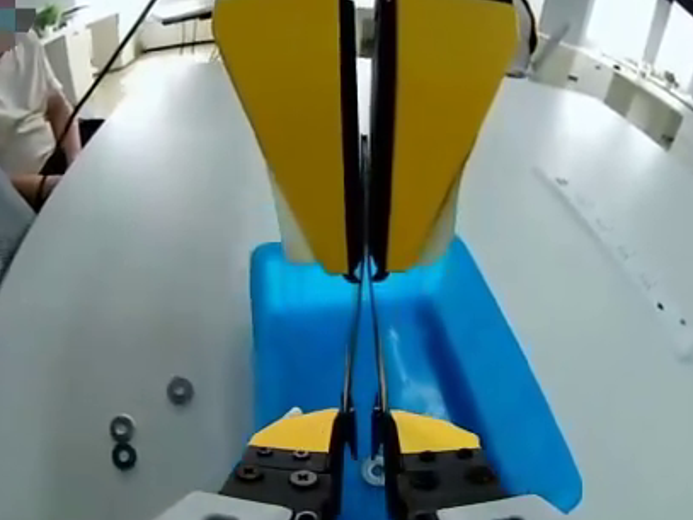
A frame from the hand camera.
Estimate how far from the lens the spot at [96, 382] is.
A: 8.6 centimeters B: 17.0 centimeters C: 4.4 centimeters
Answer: B
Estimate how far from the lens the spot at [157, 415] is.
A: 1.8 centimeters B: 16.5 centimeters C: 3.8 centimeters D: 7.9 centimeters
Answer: B
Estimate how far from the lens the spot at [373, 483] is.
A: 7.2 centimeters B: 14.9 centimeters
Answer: B
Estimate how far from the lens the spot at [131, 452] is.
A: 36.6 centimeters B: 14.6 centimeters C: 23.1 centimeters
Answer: B
